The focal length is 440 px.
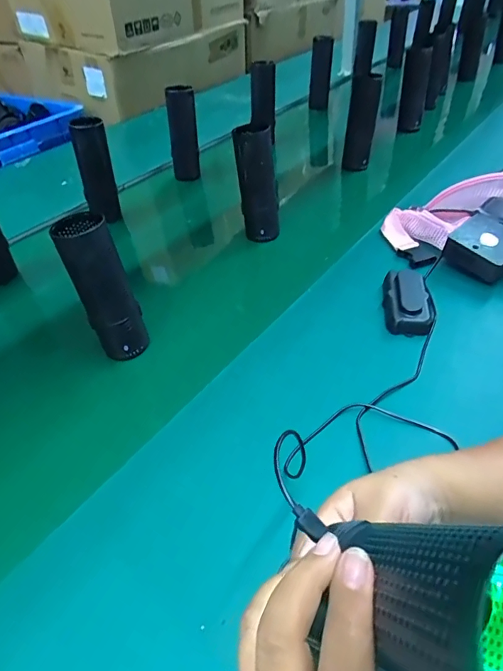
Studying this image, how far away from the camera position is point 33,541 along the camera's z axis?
0.774m

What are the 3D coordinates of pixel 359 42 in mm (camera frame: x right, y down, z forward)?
(308, -834, 1256)

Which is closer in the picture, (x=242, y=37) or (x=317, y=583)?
(x=317, y=583)

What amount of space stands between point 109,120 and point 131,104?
8.5cm

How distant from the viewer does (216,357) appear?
30.45 inches

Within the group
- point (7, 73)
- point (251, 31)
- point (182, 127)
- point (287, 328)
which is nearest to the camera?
point (287, 328)

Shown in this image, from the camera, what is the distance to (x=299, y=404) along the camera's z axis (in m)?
0.537

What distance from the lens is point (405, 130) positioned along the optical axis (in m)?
1.064

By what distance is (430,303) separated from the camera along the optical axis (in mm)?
534

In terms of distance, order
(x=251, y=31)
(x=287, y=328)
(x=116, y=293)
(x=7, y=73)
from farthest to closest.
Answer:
(x=251, y=31) > (x=7, y=73) > (x=287, y=328) > (x=116, y=293)

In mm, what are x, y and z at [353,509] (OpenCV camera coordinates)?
(65, 110, 279)

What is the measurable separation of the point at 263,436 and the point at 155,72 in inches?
43.83

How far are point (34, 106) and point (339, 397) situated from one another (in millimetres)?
1213

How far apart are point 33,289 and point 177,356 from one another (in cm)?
25.4

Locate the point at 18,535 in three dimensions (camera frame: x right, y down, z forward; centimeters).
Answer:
(-40.4, 34.7, 76.5)

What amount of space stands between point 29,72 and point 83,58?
0.860ft

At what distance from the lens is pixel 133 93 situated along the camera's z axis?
117.9 centimetres

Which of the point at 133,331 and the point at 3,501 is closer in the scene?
the point at 133,331

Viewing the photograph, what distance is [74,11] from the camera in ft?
3.545

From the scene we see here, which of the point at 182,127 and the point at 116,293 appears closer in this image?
the point at 116,293

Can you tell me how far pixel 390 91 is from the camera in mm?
1428

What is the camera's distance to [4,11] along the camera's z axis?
1.179 meters

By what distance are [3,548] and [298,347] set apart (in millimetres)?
621
